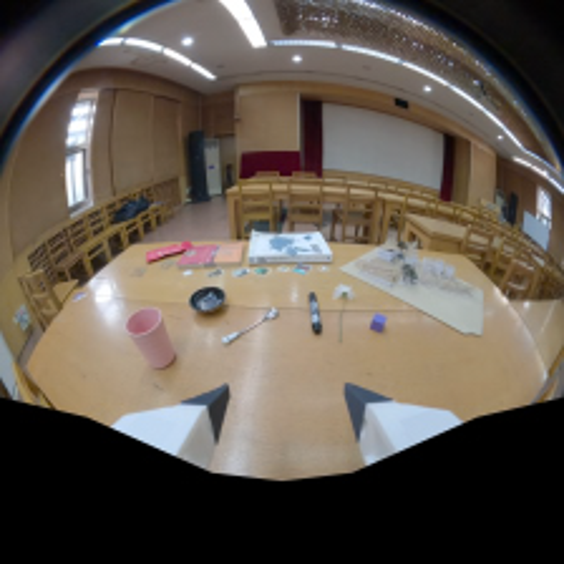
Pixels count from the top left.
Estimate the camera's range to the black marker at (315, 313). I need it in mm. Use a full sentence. In camera coordinates, the black marker at (315, 313) has a depth of 493 mm.
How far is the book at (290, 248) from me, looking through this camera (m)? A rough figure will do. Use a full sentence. From the viewpoint of this photo, the book at (290, 248) is 0.77 m away.
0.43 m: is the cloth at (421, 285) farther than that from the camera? Yes.
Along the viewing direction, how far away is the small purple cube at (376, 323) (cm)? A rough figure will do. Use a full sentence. From the lens, the small purple cube at (376, 323) is about 46 cm away.
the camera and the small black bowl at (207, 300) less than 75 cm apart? Yes.
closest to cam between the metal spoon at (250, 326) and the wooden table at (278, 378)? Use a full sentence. Of the metal spoon at (250, 326) and the wooden table at (278, 378), nearest the camera position is the wooden table.
